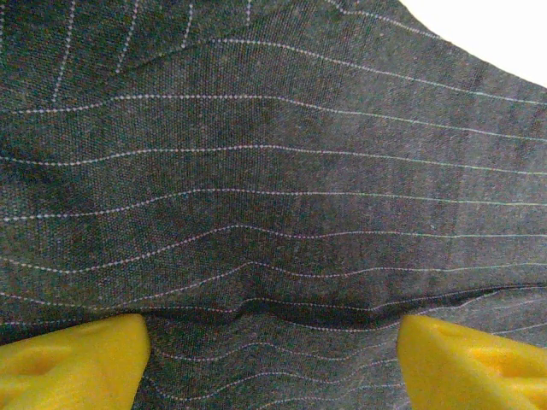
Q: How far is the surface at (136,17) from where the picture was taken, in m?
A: 0.074
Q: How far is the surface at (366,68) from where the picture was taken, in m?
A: 0.095
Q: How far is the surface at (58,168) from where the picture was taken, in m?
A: 0.074
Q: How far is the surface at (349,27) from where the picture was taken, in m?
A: 0.091
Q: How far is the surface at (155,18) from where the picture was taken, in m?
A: 0.075
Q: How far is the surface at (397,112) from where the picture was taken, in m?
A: 0.101
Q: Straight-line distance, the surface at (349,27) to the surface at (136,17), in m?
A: 0.055
